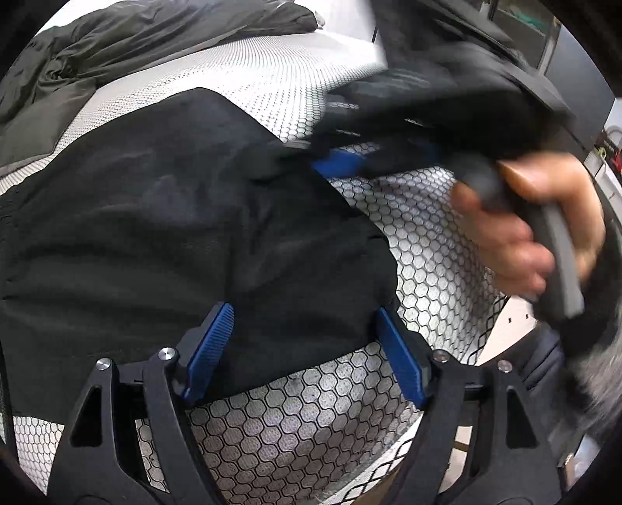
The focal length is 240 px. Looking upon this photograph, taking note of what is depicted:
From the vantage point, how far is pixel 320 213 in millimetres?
160

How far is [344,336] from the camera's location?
0.398ft

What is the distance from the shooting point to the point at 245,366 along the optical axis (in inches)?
4.31

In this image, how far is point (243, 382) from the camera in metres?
0.112

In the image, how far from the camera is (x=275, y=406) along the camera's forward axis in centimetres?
11.5

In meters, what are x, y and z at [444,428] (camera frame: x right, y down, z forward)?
(0.033, 0.043, 0.038)

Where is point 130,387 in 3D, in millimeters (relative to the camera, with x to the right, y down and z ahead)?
(-57, 46, 53)

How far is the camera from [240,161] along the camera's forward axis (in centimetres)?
17.7

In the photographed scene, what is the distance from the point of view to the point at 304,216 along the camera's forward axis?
0.523ft

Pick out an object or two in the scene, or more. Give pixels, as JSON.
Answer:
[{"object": "white honeycomb-pattern bed", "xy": [303, 424]}, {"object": "rumpled dark grey blanket", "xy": [128, 43]}]

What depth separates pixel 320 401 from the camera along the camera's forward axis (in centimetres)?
11.8
